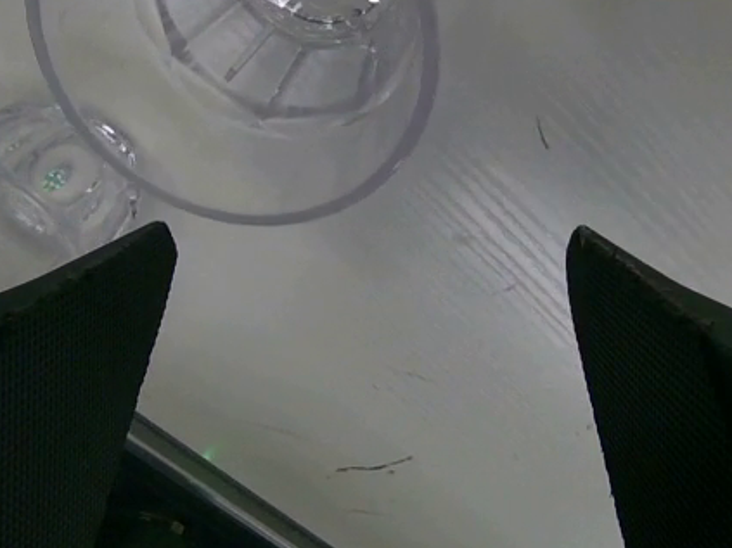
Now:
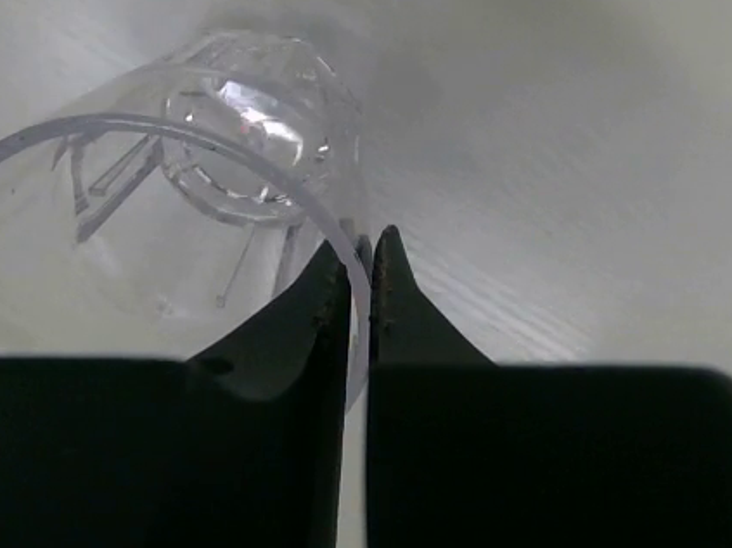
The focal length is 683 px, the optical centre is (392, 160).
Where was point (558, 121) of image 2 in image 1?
out of view
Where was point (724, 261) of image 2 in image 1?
out of view
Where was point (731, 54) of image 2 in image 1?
out of view
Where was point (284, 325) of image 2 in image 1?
on the gripper
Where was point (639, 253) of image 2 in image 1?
out of view
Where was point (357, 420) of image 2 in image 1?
on the gripper
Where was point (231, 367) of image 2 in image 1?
on the gripper
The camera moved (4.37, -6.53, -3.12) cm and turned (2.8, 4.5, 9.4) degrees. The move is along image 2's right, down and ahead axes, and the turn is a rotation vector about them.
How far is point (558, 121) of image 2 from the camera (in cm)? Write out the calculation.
Same point in image 1: out of view, so can't triangulate
Depth by eye ≈ 23.0 cm
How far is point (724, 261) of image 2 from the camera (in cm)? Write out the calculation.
Same point in image 1: out of view, so can't triangulate
Depth by eye ≈ 25.7 cm
